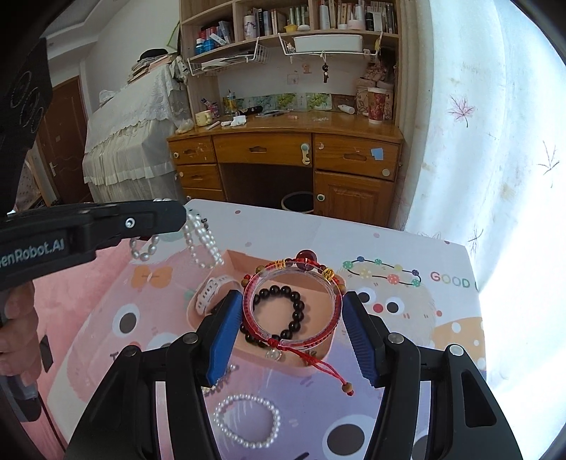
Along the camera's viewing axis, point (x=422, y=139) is 426 mm out.
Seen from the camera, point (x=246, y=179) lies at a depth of 1232 mm.
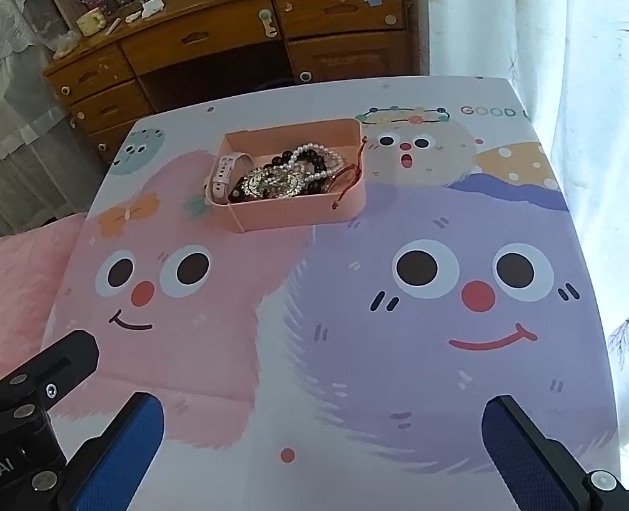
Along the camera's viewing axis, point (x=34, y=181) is 1297 mm out.
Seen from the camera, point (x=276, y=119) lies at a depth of 557 mm.
